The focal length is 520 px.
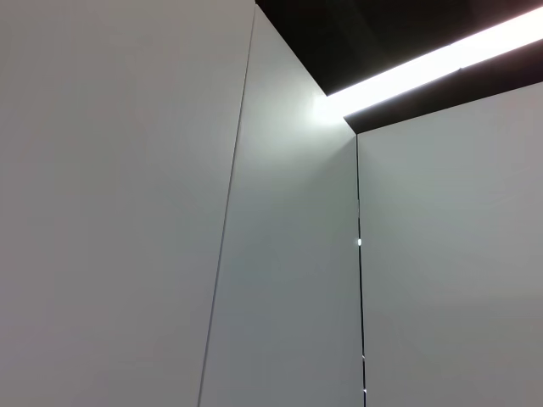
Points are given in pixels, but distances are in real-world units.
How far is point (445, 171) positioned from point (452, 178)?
0.92 inches

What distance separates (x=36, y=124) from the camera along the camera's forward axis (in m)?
0.46

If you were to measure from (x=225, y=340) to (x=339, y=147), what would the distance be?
22.91 inches

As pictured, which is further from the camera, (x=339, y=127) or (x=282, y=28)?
(x=282, y=28)

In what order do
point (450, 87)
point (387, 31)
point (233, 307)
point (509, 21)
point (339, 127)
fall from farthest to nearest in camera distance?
point (450, 87)
point (387, 31)
point (509, 21)
point (339, 127)
point (233, 307)

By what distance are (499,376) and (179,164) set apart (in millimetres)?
583

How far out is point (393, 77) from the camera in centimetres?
289.5

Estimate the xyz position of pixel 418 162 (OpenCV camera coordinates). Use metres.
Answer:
(0.313, -0.089, 1.062)

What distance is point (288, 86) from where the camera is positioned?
0.92m

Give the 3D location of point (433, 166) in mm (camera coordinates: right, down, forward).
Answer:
(334, -78, 1032)

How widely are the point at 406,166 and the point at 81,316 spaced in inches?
31.16

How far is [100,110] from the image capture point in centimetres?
52.0

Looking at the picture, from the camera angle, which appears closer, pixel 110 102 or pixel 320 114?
pixel 110 102

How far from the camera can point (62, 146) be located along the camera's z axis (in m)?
0.47

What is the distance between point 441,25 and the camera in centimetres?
264.2

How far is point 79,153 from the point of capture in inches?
19.19

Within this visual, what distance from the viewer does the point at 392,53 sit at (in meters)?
2.89

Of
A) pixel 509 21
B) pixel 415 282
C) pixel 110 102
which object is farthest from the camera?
pixel 509 21

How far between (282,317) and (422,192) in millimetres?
447

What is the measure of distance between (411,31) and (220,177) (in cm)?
237.1

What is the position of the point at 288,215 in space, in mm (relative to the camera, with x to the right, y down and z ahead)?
(37, 16, 816)

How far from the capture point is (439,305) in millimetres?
900
